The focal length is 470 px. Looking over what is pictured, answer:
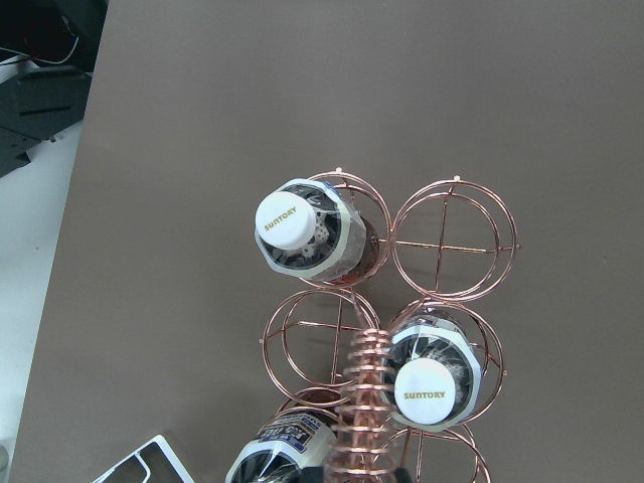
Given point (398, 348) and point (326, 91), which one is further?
point (326, 91)

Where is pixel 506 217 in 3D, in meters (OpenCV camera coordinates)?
(0.186, -0.027, 0.474)

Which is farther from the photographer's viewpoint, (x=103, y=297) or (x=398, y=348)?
(x=103, y=297)

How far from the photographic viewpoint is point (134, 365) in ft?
1.612

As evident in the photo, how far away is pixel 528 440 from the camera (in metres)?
0.470

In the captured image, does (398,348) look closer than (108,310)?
Yes

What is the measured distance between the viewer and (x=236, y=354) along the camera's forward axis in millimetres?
486

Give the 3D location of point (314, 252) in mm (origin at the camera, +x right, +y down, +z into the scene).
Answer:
(-5, 5, 291)

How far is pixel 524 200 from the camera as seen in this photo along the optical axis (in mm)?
473

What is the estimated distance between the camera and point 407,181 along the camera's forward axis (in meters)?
0.479

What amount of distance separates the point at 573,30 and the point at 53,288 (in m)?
0.600

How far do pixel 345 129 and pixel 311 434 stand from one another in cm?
30.0

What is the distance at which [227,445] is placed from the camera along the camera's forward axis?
48.6 cm

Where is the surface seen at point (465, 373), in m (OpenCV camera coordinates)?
(0.081, 0.073, 0.264)

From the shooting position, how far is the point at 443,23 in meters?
0.478

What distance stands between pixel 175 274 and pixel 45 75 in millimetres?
234

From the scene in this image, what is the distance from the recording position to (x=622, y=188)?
46.8 cm

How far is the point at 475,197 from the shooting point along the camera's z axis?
0.476 meters

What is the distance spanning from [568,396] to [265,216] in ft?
1.253

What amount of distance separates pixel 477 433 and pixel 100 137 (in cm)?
49.6

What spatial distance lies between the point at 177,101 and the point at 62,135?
0.205 meters
